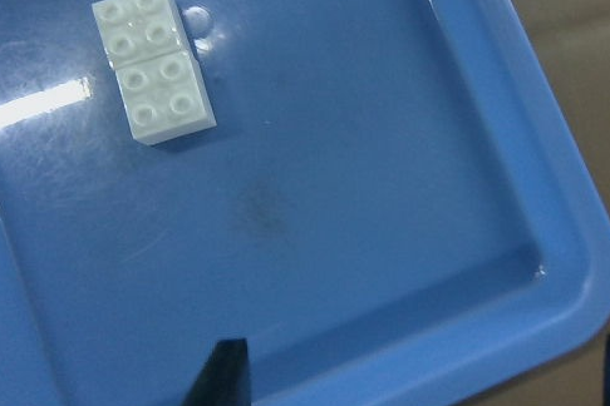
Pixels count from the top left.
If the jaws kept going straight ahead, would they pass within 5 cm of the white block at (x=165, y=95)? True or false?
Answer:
false
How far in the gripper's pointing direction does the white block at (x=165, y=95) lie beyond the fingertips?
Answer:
Roughly 0.093 m.
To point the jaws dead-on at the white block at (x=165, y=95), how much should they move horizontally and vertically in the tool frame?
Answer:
Left 0.104 m, then up 0.069 m.
